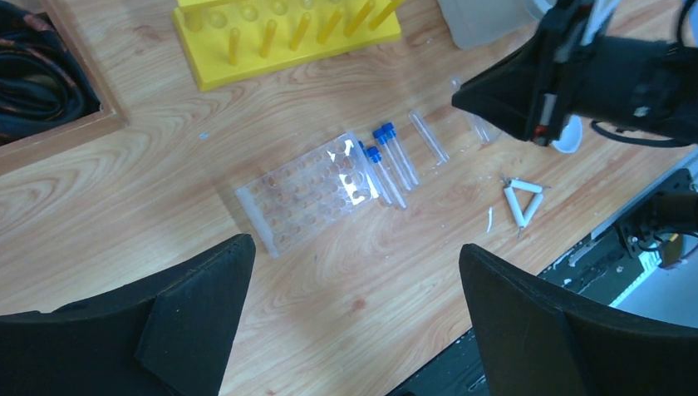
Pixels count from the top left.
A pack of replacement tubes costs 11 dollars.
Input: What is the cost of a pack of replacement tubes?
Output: 11 dollars
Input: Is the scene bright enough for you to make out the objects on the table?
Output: Yes, the tabletop is well lit and the objects on it are easy to make out.
Input: What distance separates the spot at [16, 269] from the camera? A rough figure will do. Don't use digits.
Output: thirty-one centimetres
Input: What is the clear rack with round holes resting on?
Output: The clear rack is resting on a wooden tabletop.
Input: Range to the rack located at [313, 192]? A rough figure will do. Don't use digits.
Output: thirty-nine centimetres
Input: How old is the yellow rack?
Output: Can't tell from the photo.
